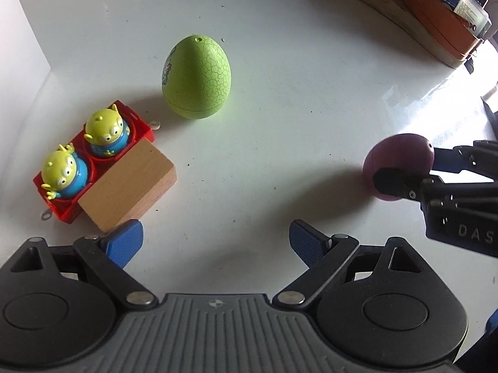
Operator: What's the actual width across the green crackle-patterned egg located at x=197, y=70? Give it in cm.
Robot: 4.4 centimetres
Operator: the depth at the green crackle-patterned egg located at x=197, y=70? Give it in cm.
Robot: I'd estimate 14.6 centimetres.
